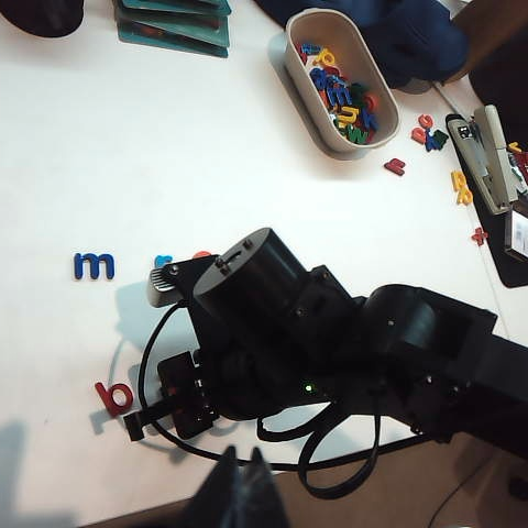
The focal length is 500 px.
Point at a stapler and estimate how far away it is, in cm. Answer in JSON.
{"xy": [477, 140], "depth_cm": 76.8}
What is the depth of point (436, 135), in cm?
75.0
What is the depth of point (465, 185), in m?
0.742
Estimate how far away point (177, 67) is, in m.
0.576
